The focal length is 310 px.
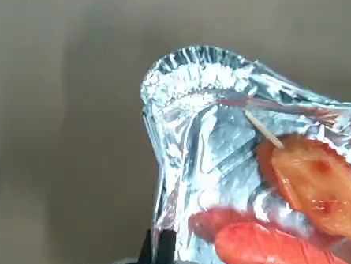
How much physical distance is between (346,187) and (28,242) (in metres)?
0.178

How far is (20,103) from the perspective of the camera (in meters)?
0.156

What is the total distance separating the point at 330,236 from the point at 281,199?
1.28 inches

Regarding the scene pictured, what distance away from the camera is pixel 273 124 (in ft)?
0.551

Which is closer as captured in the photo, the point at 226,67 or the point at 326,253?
the point at 226,67

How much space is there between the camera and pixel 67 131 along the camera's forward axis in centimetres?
16.1

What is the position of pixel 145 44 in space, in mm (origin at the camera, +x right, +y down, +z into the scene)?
(-15, -45, 158)

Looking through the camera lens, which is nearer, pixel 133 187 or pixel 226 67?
pixel 226 67

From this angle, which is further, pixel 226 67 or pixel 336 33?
pixel 336 33

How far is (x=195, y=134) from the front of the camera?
0.156 meters

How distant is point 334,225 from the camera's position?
0.525ft

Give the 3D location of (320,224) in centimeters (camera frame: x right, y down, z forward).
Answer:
(7.8, 5.0, 16.1)

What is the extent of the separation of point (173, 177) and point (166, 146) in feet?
0.056

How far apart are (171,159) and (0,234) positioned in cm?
10.6

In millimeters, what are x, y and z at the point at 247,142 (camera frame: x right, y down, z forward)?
(39, 6, 166)

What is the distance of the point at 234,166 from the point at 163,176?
0.045m

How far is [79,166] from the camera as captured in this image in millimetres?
165

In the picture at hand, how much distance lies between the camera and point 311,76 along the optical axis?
0.170 meters

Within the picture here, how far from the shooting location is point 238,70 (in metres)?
0.143

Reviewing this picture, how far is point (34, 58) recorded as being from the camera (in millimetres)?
154

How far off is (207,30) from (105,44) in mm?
53
